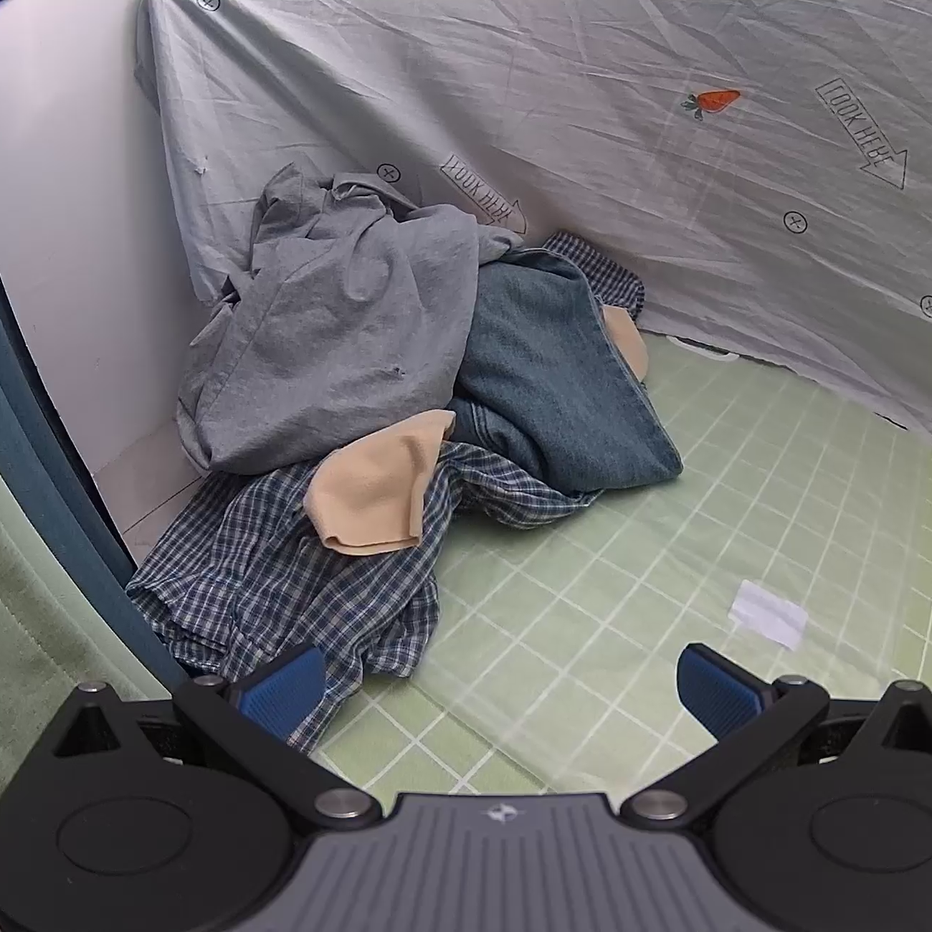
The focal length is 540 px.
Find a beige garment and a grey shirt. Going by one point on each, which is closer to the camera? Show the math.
Beige garment: pixel (371, 495), depth ~ 30.0 cm
Grey shirt: pixel (328, 345), depth ~ 40.5 cm
Compare the depths: 30.0 < 40.5
Closer to the camera: beige garment
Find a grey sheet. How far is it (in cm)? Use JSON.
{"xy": [717, 180], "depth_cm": 50.7}
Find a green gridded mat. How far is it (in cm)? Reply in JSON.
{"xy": [753, 517], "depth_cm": 41.3}
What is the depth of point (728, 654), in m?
0.326
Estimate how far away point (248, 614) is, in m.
0.287
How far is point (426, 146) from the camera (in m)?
0.502
